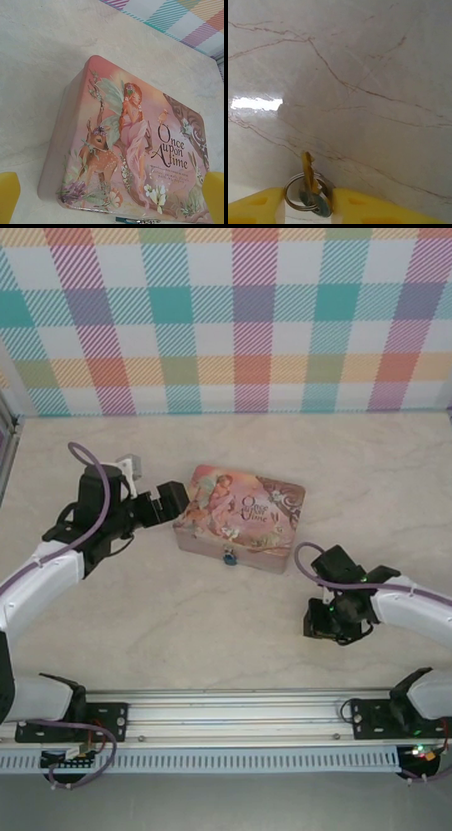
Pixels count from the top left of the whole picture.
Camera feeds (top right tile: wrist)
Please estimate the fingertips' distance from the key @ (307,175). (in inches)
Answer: 0.4
